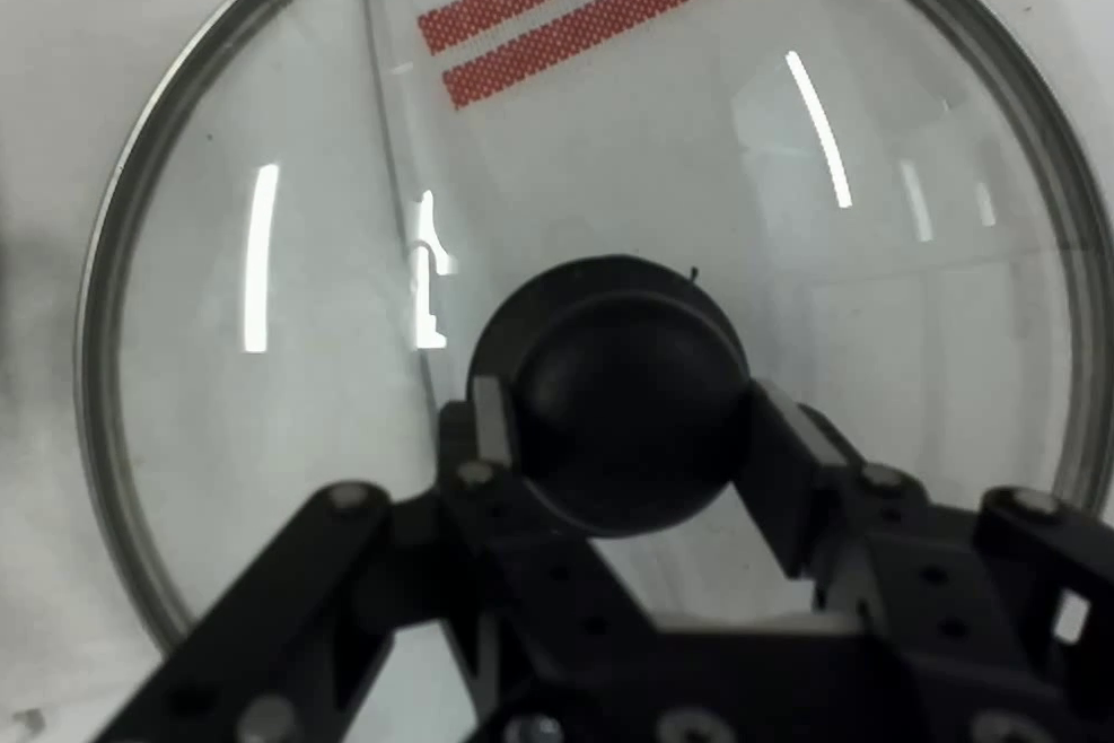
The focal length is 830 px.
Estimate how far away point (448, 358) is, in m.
0.21
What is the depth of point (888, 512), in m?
0.12
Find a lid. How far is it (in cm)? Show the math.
Location: (464, 108)
Edge pixels: (82, 309), (1086, 165)
Size in the image = √((1086 - 82)² + (309 - 165)²) = 1014 px
Real size ≈ 24.5 cm
Depth = focal length · real size / size in the image = 830 · 24.5 / 1014 = 20.1 cm
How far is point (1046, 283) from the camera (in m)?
0.21
